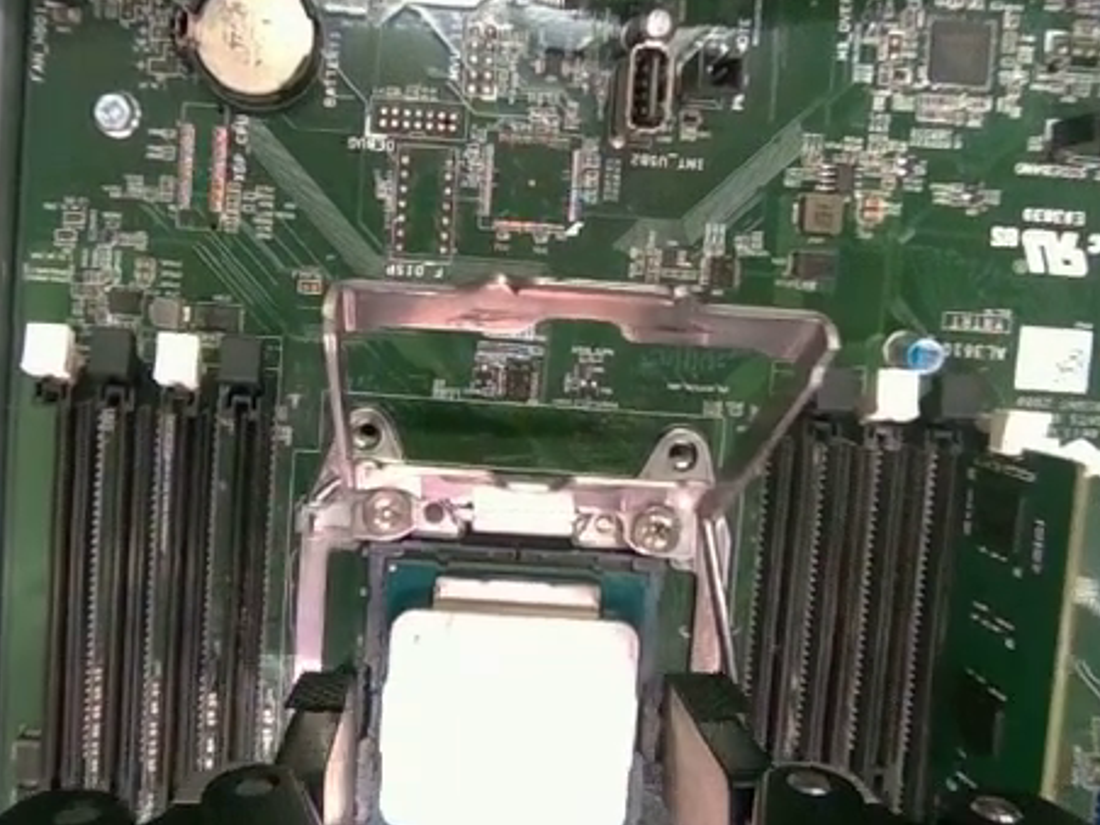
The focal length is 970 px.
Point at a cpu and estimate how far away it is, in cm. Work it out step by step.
Pixel: (504, 714)
Opposite edges: (381, 715), (636, 727)
Span in pixels = √((636 - 381)² + (727 - 715)²) = 255 px
True span ≈ 4.4 cm
Depth = focal length · true span / span in pixels = 970 · 4.4 / 255 = 16.7 cm
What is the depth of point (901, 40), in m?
0.170
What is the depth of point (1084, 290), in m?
0.173
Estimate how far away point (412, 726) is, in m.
0.164
